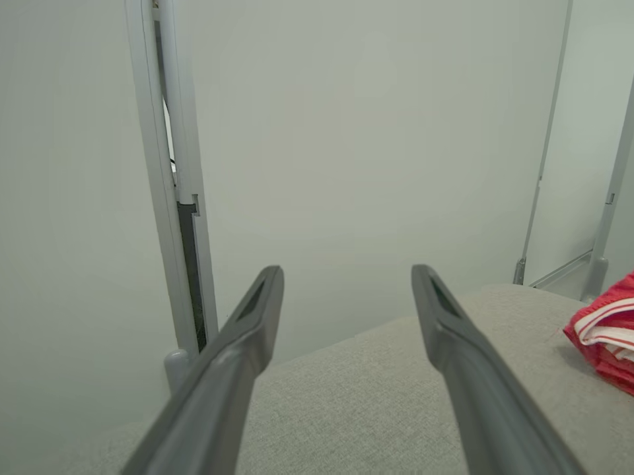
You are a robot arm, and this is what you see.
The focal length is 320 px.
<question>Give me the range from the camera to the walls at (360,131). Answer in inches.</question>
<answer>The camera is 25.5 in from the walls at (360,131).</answer>
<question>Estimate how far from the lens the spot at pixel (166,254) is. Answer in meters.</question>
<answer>The spot at pixel (166,254) sits about 0.538 m away.</answer>
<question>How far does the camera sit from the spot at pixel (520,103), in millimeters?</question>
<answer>875 mm, roughly.</answer>
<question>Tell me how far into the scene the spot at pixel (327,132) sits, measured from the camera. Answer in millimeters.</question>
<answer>612 mm, roughly.</answer>
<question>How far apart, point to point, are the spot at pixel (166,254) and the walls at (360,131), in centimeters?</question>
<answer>It comes to 41.9 cm.</answer>
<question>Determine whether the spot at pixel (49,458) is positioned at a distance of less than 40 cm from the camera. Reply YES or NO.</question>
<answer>YES</answer>
